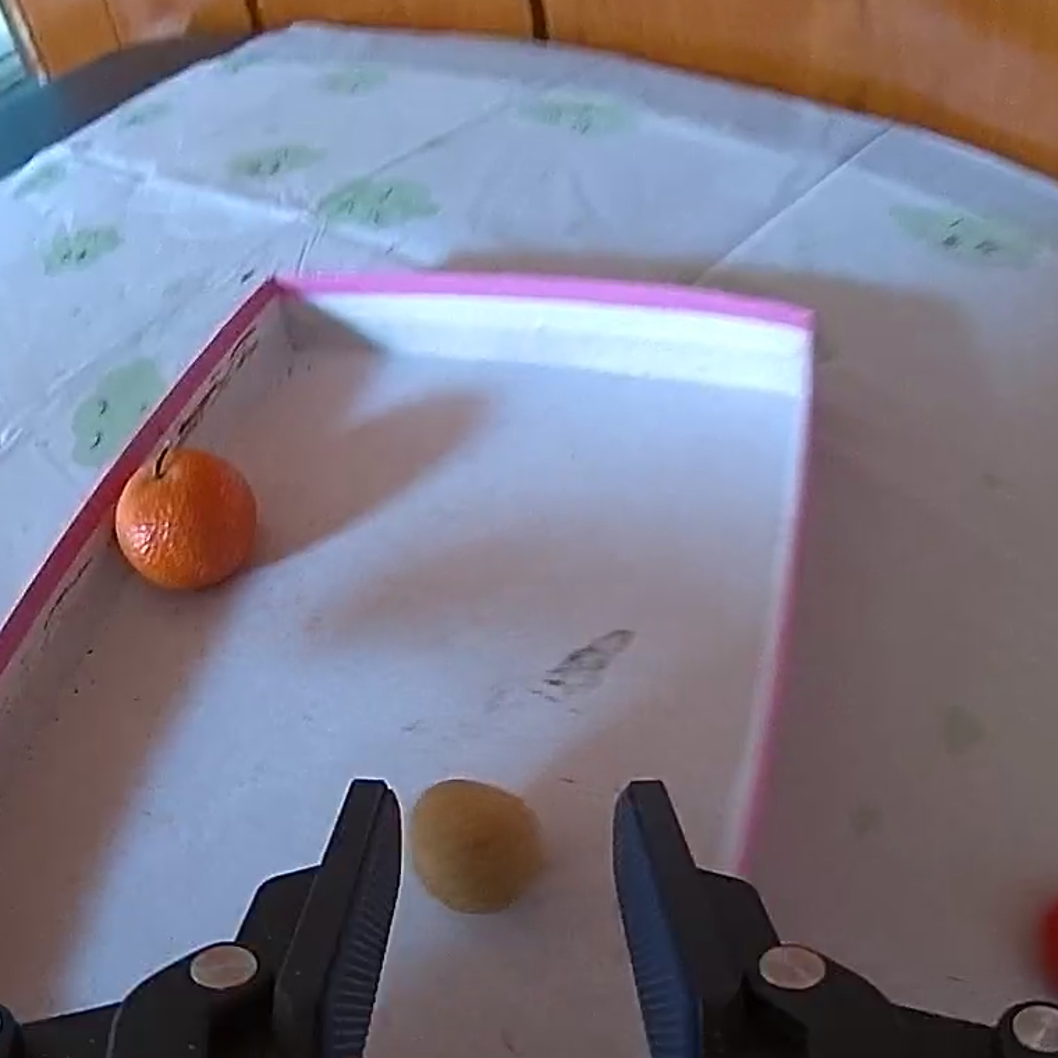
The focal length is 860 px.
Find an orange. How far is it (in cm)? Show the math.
Location: (187, 518)
Endpoints: (185, 448), (185, 589)
Apparent size = 589 - 448 = 141 px
Real size ~ 3.8 cm
Depth = focal length * real size / apparent size = 860 * 3.8 / 141 = 23.2 cm
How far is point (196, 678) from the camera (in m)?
0.219
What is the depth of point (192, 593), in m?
0.237
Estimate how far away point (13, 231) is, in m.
0.465
